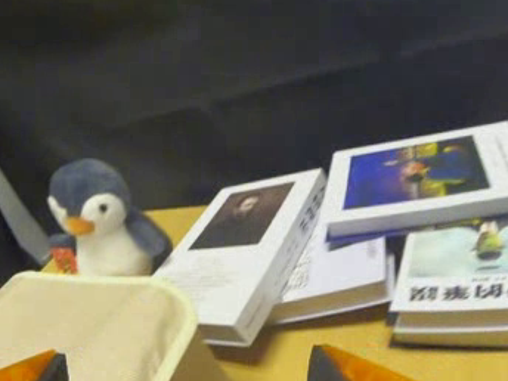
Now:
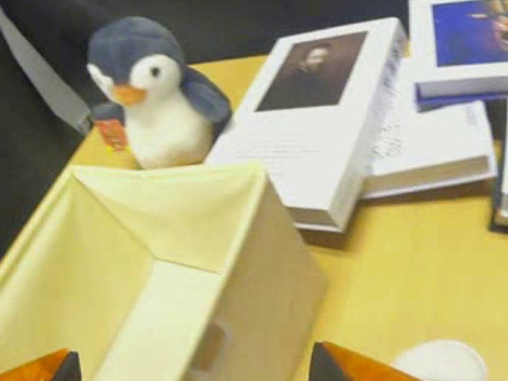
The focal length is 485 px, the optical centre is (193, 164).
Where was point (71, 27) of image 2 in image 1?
[44, 167]
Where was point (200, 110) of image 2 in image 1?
[140, 245]
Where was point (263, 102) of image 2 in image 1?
[197, 242]
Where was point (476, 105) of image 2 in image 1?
[378, 241]
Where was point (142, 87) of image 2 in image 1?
[91, 220]
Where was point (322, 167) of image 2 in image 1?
[239, 292]
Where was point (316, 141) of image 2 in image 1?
[237, 273]
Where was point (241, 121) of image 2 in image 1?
[176, 258]
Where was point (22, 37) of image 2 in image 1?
out of view
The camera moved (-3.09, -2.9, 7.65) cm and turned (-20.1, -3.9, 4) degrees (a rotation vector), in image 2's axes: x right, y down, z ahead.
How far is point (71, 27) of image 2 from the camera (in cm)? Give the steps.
Same point in image 1: (44, 167)
Lens distortion: too large to triangulate
Depth ≈ 102.0 cm
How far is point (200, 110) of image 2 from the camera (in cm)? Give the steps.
Same point in image 1: (140, 245)
Lens distortion: too large to triangulate
Depth ≈ 53.7 cm
